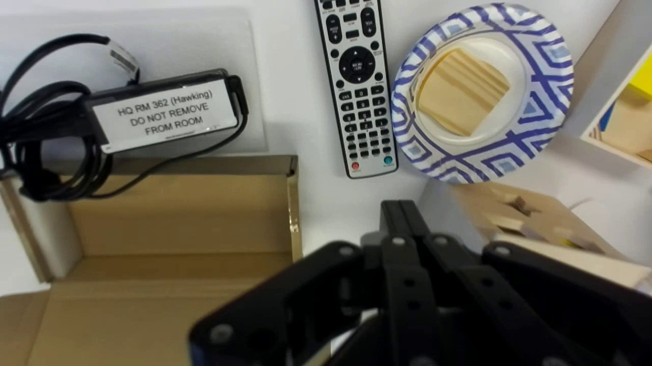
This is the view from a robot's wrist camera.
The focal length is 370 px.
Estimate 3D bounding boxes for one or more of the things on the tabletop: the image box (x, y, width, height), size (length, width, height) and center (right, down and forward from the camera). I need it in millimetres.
- blue patterned paper plate: [392, 4, 182, 180]; [150, 148, 35]; [132, -75, 332] mm

